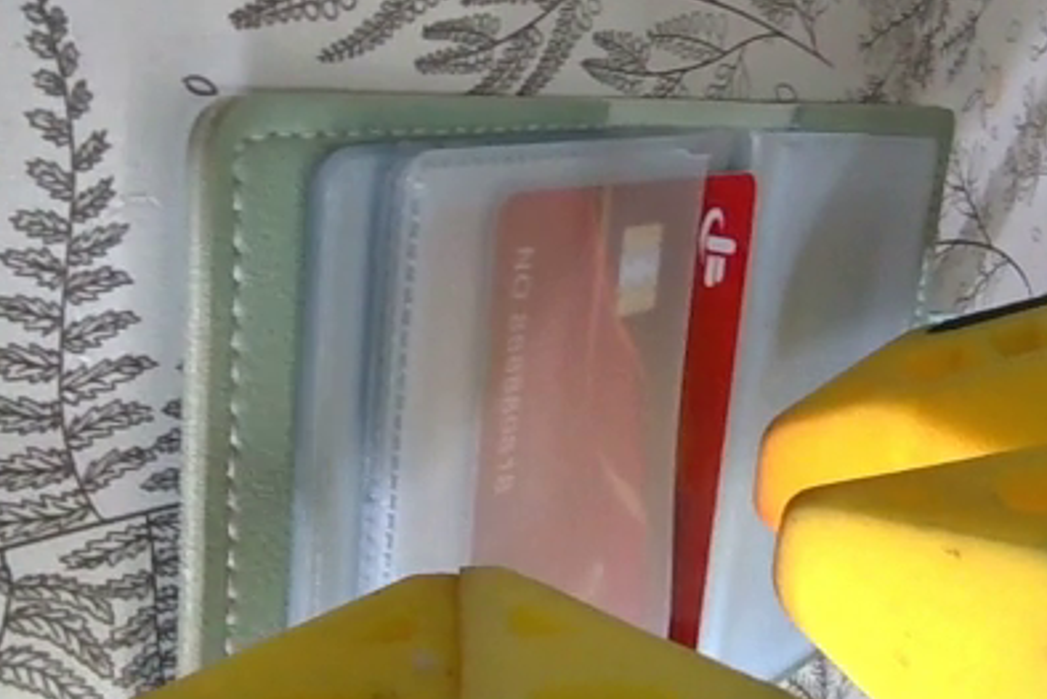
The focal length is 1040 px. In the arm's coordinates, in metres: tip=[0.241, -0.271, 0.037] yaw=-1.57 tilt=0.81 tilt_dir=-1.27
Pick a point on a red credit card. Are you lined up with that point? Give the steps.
Red credit card: at (716, 405)
Spot straight below the gripper: (370, 573)
Offset right in the image ≈ 0.064 m
Offset up in the image ≈ -0.002 m
Image right, in the arm's axes = (cos(yaw), sin(yaw)) = (cos(-1.57), sin(-1.57)) = (0.001, -1.000)
Image up, in the arm's axes = (-sin(yaw), cos(yaw)) = (1.000, 0.001)
Move = offset right * image right + offset up * image up = 0.064 * (0.001, -1.000) + (-0.002) * (1.000, 0.001) = (-0.002, -0.064) m
New position = tip + move = (0.241, -0.271) + (-0.002, -0.064) = (0.239, -0.335) m
Distance to move = sqrt((-0.002)^2 + (-0.064)^2) = 0.064 m
Lined up (within 0.02 m)? 0.064 >= 0.02, so no
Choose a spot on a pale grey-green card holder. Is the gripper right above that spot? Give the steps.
Pale grey-green card holder: at (261, 378)
Spot straight below the gripper: (370, 573)
Offset right in the image ≈ -0.009 m
Offset up in the image ≈ 0.022 m
Image right, in the arm's axes = (cos(yaw), sin(yaw)) = (cos(-1.57), sin(-1.57)) = (0.001, -1.000)
Image up, in the arm's axes = (-sin(yaw), cos(yaw)) = (1.000, 0.001)
Move = offset right * image right + offset up * image up = -0.009 * (0.001, -1.000) + 0.022 * (1.000, 0.001) = (0.022, 0.009) m
New position = tip + move = (0.241, -0.271) + (0.022, 0.009) = (0.263, -0.262) m
Distance to move = sqrt(0.022^2 + 0.009^2) = 0.024 m
Lined up (within 0.02 m)? 0.024 >= 0.02, so no
